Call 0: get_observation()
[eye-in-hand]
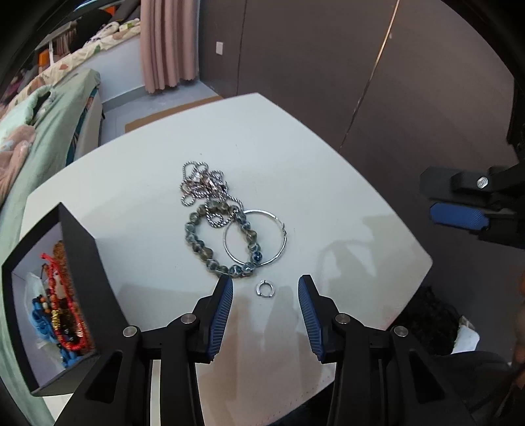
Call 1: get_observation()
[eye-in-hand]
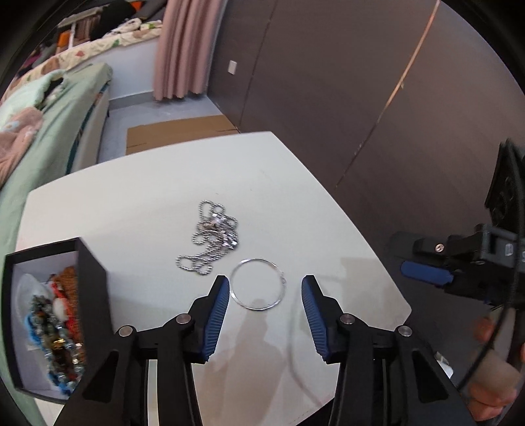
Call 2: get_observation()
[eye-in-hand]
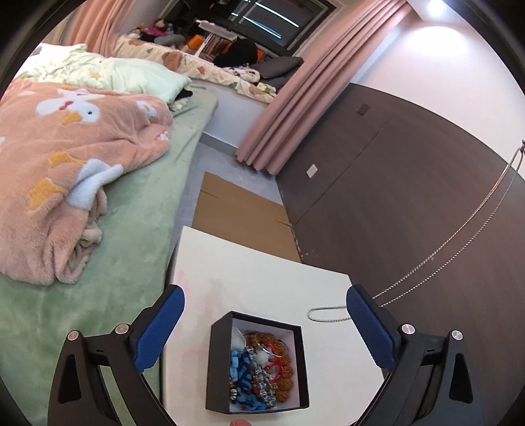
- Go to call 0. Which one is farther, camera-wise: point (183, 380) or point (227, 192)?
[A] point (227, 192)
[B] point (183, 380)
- A
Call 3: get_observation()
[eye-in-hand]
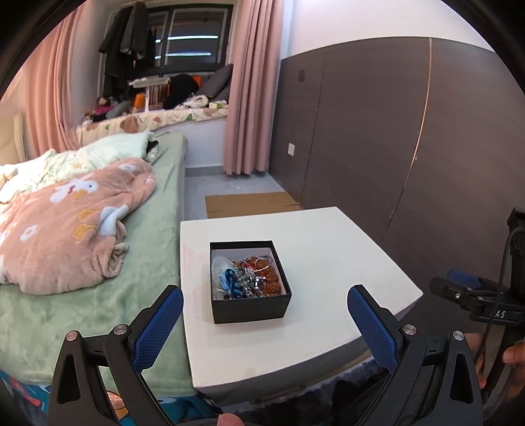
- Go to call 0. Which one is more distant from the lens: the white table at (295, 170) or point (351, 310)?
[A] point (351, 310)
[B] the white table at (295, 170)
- B
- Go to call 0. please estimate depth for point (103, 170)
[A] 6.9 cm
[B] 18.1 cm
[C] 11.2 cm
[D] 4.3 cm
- B
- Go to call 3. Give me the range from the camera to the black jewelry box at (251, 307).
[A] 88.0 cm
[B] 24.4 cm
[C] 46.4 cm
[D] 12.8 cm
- B
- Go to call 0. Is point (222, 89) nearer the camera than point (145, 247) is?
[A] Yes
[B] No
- B
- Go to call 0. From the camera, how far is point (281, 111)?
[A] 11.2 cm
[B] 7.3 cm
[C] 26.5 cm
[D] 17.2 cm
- C
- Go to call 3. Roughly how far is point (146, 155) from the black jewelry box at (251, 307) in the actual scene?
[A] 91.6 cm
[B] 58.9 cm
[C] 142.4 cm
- A
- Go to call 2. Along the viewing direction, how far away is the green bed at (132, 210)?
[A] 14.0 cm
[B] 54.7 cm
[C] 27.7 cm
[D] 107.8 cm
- C
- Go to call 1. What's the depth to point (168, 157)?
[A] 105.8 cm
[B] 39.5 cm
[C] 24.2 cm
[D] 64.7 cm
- C
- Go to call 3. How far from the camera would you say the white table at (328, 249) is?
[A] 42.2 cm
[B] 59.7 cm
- A
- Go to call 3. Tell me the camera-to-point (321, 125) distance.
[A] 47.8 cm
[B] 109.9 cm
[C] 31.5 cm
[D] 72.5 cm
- B
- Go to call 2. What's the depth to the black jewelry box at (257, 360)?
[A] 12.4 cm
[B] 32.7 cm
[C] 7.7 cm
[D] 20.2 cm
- D
